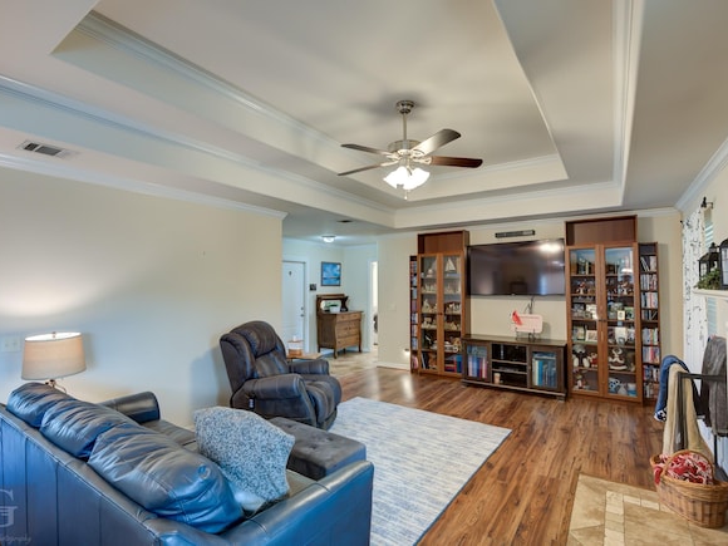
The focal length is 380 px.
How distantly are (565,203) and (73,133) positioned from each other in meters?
5.02

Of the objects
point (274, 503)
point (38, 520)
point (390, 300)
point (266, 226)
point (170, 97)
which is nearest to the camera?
point (274, 503)

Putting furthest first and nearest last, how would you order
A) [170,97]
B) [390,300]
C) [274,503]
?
[390,300] → [170,97] → [274,503]

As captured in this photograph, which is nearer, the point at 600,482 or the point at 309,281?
the point at 600,482

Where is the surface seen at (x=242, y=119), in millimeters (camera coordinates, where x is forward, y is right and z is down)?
(2862, -916, -1160)

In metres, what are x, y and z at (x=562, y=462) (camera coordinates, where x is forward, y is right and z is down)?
(3.13, 1.66, 1.58)

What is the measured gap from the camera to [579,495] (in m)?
2.64

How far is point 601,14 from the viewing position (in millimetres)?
1746

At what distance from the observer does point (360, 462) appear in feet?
5.80

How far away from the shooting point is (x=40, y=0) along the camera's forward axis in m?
1.50

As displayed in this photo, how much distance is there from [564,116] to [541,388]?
3641 mm

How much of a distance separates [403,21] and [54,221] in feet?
9.73

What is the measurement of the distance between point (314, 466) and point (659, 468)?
2.38m

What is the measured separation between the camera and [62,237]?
3.02 meters

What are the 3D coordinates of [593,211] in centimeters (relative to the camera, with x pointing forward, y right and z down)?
(480, 293, -79)

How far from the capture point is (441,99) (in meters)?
2.94

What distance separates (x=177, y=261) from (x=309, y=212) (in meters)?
1.63

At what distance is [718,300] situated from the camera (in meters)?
2.84

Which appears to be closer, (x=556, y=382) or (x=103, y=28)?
(x=103, y=28)

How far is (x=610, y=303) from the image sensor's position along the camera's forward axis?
4895 mm

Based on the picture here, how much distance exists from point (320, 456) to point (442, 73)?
8.62 feet

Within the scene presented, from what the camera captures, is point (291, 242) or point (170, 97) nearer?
point (170, 97)

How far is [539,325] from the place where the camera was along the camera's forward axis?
201 inches
